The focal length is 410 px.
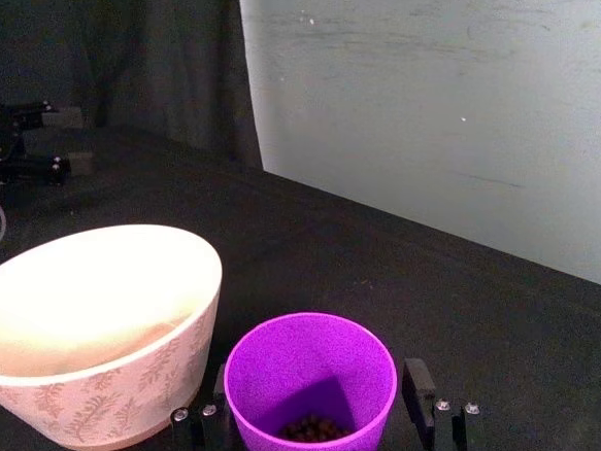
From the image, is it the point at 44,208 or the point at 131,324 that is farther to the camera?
the point at 44,208

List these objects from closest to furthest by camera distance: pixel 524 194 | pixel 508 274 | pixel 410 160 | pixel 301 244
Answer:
pixel 508 274
pixel 301 244
pixel 524 194
pixel 410 160

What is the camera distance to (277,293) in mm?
331

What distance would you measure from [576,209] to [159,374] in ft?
2.017

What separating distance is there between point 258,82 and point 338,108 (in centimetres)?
23.3

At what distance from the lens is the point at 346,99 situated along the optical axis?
777 mm

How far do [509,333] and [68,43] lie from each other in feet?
2.733

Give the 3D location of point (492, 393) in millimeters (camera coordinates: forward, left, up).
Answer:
(241, -114, -100)

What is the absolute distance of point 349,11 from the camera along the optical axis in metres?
0.709

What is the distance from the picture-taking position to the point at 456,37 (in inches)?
23.85

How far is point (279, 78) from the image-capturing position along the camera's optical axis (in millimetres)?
875

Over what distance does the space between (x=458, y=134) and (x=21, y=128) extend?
0.591 metres

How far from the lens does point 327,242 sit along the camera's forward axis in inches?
15.42

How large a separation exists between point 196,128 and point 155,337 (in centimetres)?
70.3

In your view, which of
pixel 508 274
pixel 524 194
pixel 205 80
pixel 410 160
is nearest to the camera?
pixel 508 274

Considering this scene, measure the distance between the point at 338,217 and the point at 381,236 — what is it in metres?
0.057

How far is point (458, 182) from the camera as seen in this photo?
0.687m

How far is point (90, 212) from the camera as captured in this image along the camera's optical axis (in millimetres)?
478

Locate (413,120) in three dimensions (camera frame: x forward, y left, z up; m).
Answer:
(0.700, -0.195, 0.180)

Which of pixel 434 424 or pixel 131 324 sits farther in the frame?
pixel 131 324

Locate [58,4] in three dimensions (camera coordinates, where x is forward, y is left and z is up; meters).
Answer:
(0.699, 0.425, 0.389)

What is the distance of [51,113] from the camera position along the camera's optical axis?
1.241ft
